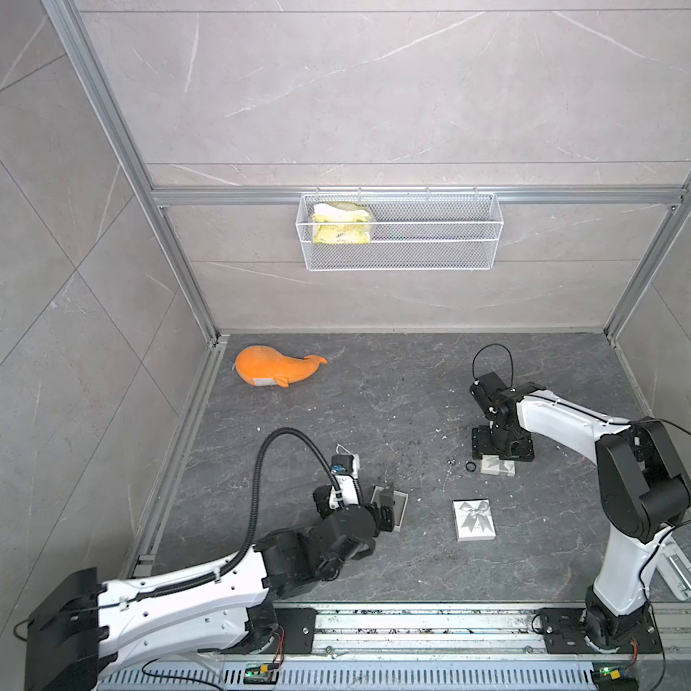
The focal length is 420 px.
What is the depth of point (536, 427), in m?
0.670
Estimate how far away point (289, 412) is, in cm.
105.9
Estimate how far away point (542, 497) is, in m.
0.915
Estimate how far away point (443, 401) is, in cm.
107.8
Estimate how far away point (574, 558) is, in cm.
83.7
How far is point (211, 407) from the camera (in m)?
1.066
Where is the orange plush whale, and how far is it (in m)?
(264, 366), 1.056 m
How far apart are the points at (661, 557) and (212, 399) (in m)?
1.067
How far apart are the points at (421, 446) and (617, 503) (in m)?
0.515
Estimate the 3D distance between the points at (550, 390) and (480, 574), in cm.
50.8
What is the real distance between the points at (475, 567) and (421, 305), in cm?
68.4
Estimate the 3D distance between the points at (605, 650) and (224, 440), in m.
0.880
